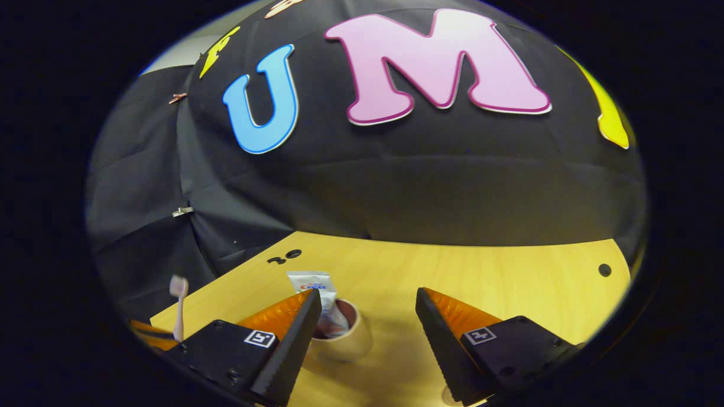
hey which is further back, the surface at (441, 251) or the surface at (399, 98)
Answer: surface at (441, 251)
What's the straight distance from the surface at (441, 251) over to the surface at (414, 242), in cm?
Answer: 7.7
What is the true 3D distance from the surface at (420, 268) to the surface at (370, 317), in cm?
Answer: 16.2
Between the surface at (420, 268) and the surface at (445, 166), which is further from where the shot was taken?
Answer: surface at (420, 268)
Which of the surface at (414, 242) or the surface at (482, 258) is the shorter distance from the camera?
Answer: surface at (482, 258)
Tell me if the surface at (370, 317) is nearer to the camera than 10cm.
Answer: no
